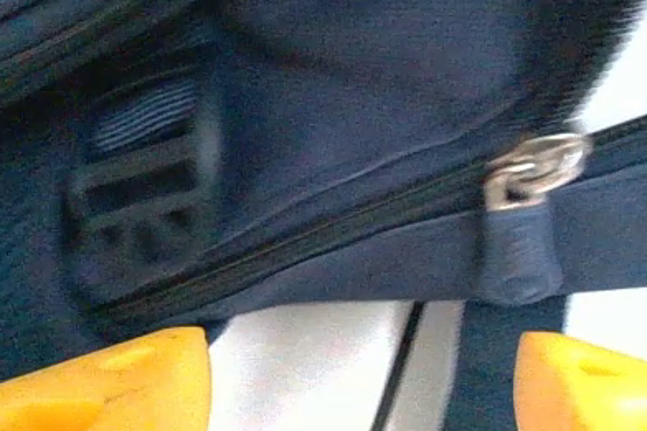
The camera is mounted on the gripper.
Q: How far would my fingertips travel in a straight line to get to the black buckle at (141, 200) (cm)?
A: Approximately 4.7cm.
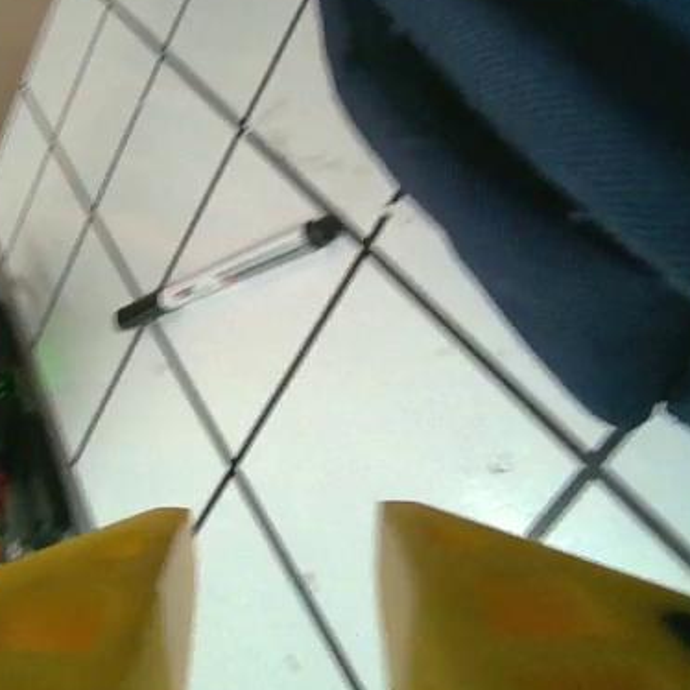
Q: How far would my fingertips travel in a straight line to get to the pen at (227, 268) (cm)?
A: Approximately 21.0cm.
